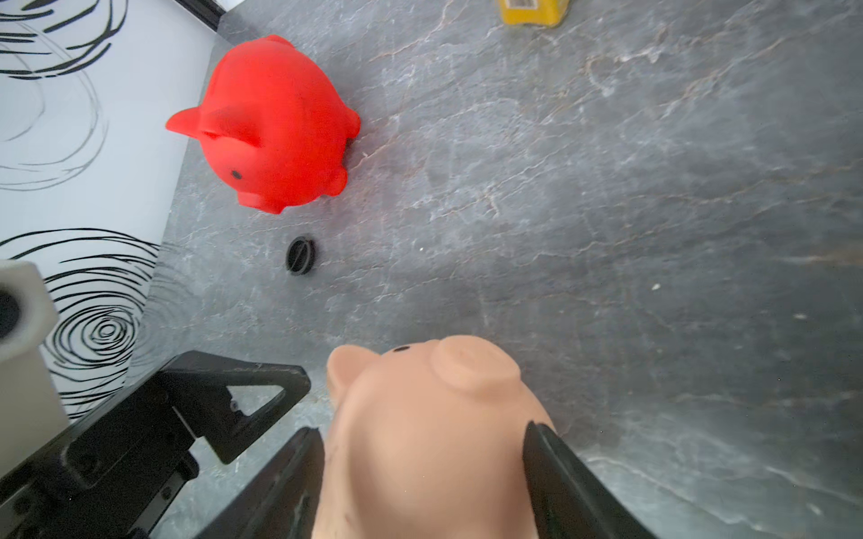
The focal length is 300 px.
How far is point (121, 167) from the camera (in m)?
0.478
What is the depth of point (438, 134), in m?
0.231
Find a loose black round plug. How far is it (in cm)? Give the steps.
Position in the image: (300, 254)
Opposite edges: (298, 275), (303, 235)
Size in pixels = √((303 − 298)² + (275 − 235)²) = 40 px
Real size ≈ 3.5 cm
Distance = focal length × real size / size in pixels = 300 × 3.5 / 40 = 26.2 cm
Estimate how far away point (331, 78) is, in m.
0.316
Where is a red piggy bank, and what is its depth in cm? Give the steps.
Position in the image: (280, 125)
Opposite edges: (223, 181), (328, 79)
Size in pixels = √((328 − 223)² + (181 − 79)²) = 146 px
Real size ≈ 10.8 cm
Distance = focal length × real size / size in pixels = 300 × 10.8 / 146 = 22.2 cm
